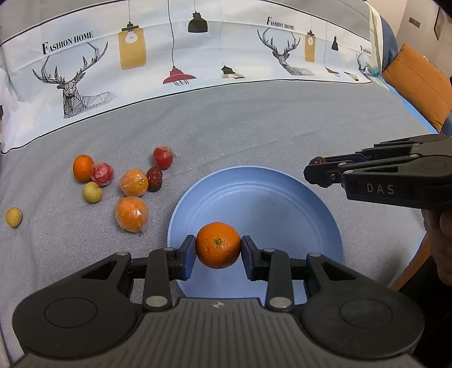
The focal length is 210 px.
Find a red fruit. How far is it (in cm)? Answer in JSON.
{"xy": [101, 171], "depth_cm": 24.4}
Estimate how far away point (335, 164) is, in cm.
15.9
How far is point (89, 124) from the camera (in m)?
0.329
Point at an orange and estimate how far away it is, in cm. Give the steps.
Pixel: (219, 244)
Edges: (218, 222), (218, 268)
Size in the image = 268 − 222 = 46 px
Actual size ≈ 3.5 cm
Distance from the camera = focal length × actual size ÷ size in the image = 210 × 3.5 ÷ 46 = 16.0 cm
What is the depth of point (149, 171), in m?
0.267
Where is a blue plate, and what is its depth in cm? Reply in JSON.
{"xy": [264, 203], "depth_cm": 27.1}
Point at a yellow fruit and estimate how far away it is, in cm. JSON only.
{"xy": [93, 193], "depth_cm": 23.2}
